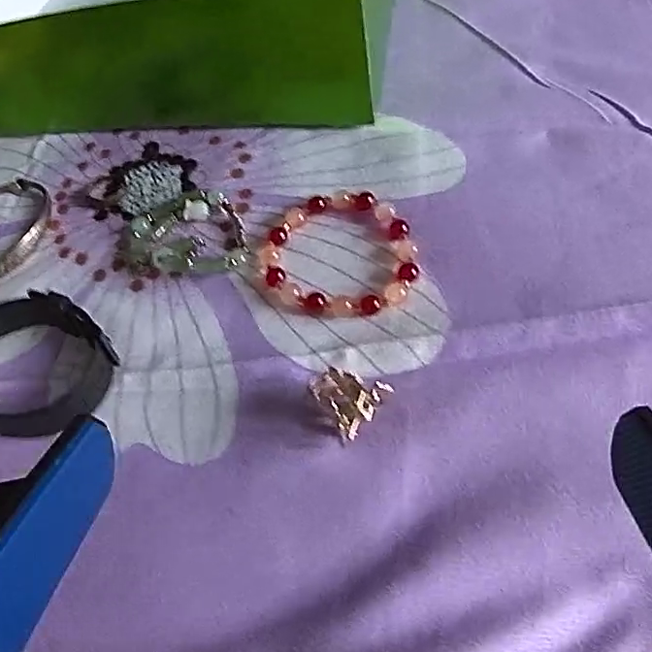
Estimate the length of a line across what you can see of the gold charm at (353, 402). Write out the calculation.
Actual span ~ 2.1 cm
Opposite edges: (320, 375), (371, 418)
Span in pixels = sqrt((371 - 320)**2 + (418 - 375)**2) = 67 px
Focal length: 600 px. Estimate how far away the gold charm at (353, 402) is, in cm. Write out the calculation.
Distance = focal length * actual span / span in pixels = 600 * 2.1 / 67 = 18.8 cm
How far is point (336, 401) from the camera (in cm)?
17.8
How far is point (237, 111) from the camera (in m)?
0.26
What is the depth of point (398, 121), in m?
0.27
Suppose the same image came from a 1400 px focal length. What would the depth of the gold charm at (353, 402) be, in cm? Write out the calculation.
Distance = focal length * actual span / span in pixels = 1400 * 2.1 / 67 = 43.9 cm
